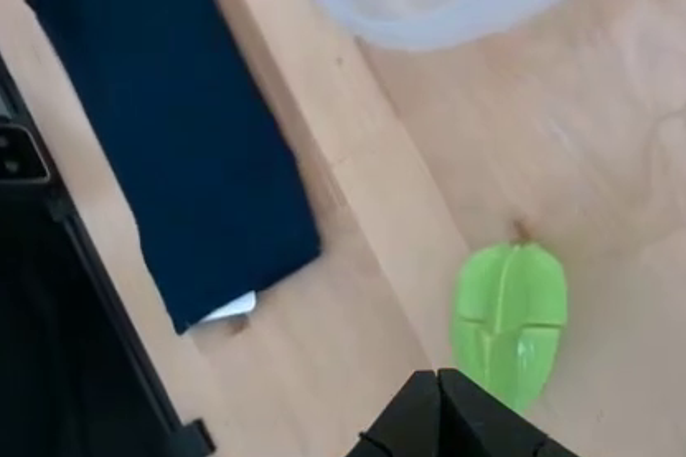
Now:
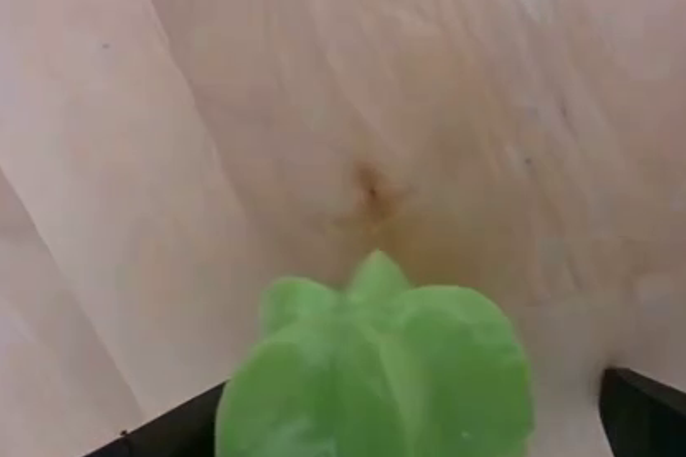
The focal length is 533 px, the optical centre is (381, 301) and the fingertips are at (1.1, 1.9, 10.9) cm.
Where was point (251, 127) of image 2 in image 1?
[468, 210]
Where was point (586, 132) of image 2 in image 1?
[605, 197]
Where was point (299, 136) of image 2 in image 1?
[488, 211]
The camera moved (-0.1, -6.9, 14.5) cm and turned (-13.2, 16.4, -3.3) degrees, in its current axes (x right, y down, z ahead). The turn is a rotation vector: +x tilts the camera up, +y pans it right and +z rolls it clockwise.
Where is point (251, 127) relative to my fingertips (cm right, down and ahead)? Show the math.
In image 1: (468, 210)
Lens distortion: small
Corrected for the turn = (468, 210) rotated by (13.2, -16.4, 3.3) degrees = (324, 78)
Shift in x = 324 - 251 = 73 px
Pixels from centre = 324 - 381 = -57 px
Depth = (focal length × move right - pixels from centre × move ahead) / shift = (533 × (-0.1) - (-57) × 14.5) / 73 = (-53.3 - (-826.5)) / 73 = 773.2 / 73 = 10.6 cm
Right of the camera = (x - centre x) × depth / focal length = (251 - 381) × 10.6 / 533 = -2.6 cm
Down from the camera = (y - centre y) × depth / focal length = (127 - 301) × 10.6 / 533 = -3.5 cm
Offset = (right, down, depth) - fingertips = (-2.6, -3.5, 10.6) - (1.1, 1.9, 10.9) = (-3.7, -5.4, -0.3) cm
Between the fingers? no
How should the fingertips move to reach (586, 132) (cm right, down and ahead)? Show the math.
In image 1: (605, 197)
Lens distortion: small
Corrected for the turn = (605, 197) rotated by (13.2, -16.4, 3.3) degrees = (458, 83)
Shift in x = 458 - 586 = -128 px
Pixels from centre = 458 - 381 = 77 px
Depth = (focal length × move right - pixels from centre × move ahead) / shift = (533 × (-0.1) - 77 × 14.5) / (-128) = (-53.3 - 1116.5) / (-128) = -1169.8 / (-128) = 9.1 cm
Right of the camera = (x - centre x) × depth / focal length = (586 - 381) × 9.1 / 533 = 3.5 cm
Down from the camera = (y - centre y) × depth / focal length = (132 - 301) × 9.1 / 533 = -2.9 cm
Offset = (right, down, depth) - fingertips = (3.5, -2.9, 9.1) - (1.1, 1.9, 10.9) = (2.4, -4.8, -1.8) cm
Between the fingers? no
